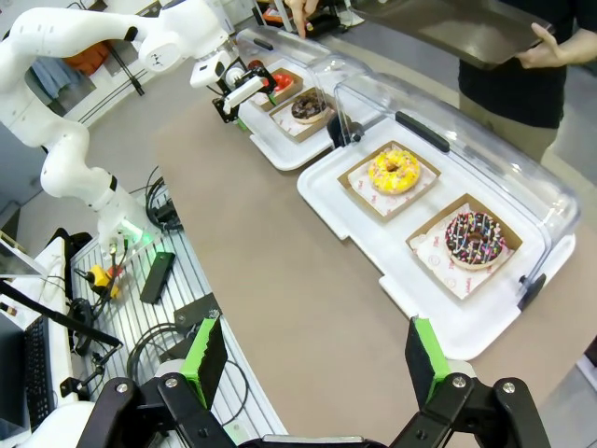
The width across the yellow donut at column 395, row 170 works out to 93 millimetres.
